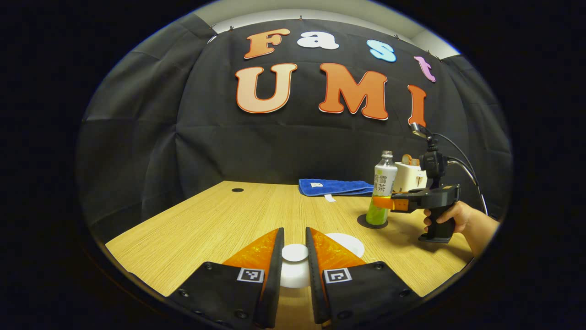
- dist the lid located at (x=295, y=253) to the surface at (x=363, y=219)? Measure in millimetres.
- approx. 347 millimetres
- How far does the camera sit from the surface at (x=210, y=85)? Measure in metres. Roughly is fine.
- approx. 0.54 metres
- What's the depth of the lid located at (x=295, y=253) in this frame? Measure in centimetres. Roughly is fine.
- approx. 10 centimetres
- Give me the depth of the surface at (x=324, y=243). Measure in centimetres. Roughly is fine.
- approx. 11 centimetres
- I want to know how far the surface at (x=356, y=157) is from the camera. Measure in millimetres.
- approx. 638 millimetres
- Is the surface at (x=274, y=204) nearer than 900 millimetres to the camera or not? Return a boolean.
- true
